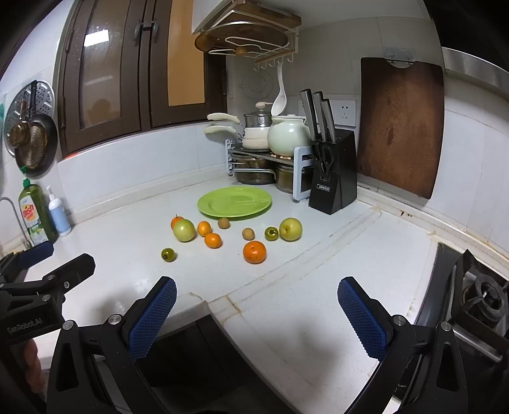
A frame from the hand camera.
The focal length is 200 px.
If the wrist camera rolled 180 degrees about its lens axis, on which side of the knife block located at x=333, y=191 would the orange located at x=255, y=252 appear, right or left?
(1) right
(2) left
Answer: 1
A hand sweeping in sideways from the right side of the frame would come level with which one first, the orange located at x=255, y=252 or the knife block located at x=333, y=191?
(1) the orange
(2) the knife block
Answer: 2
